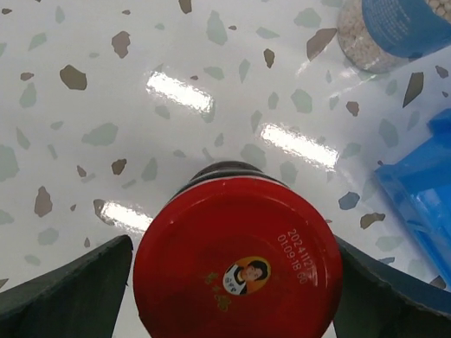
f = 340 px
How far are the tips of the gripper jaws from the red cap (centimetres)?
4.6 cm from the fingertips.
